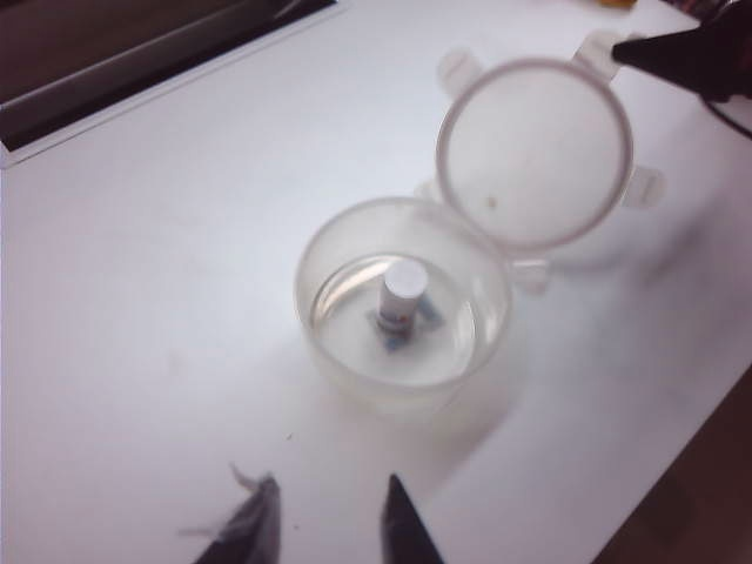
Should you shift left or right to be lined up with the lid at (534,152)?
right
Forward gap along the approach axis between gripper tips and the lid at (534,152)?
13.6 inches
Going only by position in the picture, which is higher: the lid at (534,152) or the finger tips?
the lid at (534,152)
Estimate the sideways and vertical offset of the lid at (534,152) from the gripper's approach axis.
4.7 inches right / 1.3 inches down
